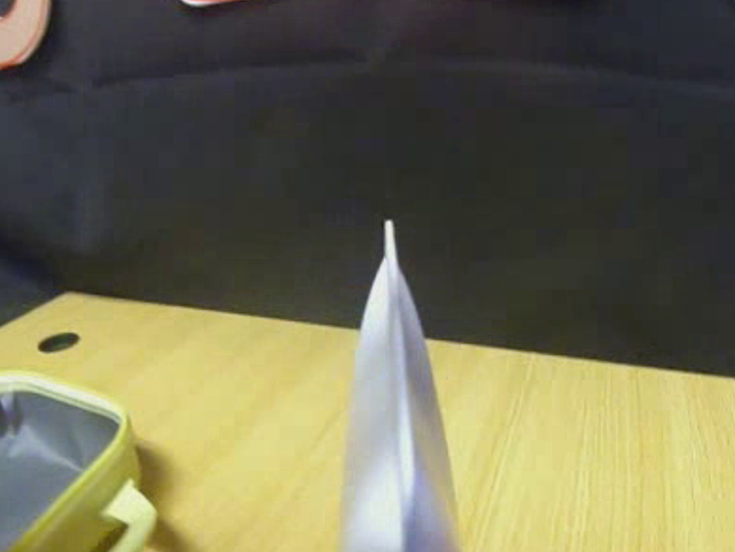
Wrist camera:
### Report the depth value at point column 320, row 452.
436 millimetres

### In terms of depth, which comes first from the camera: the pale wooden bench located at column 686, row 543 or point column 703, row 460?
the pale wooden bench located at column 686, row 543

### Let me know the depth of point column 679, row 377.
491 millimetres

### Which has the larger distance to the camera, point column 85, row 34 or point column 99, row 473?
point column 85, row 34

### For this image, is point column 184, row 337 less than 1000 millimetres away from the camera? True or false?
true

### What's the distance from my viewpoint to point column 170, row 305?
713 millimetres

